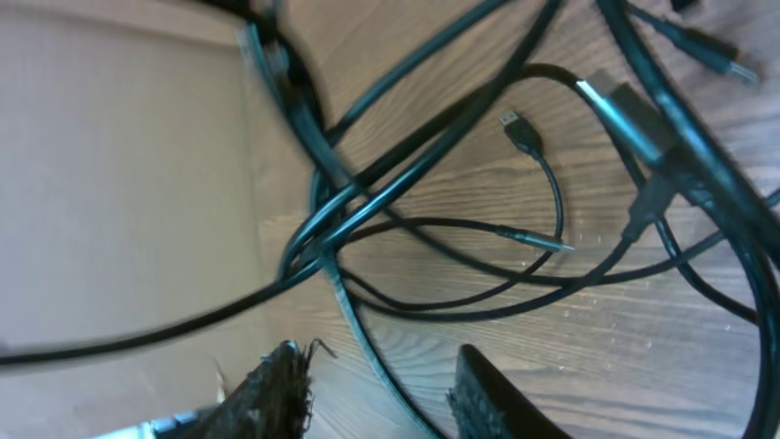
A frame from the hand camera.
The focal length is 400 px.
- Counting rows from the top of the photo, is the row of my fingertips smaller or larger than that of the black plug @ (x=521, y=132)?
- Larger.
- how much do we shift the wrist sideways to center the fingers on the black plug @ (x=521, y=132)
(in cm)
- 10.1 centimetres to the right.
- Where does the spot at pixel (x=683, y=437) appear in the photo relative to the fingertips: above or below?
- Below.
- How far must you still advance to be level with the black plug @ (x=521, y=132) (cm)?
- 23.1 centimetres.
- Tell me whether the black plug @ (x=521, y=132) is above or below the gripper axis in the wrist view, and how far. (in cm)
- 0.5 centimetres up.
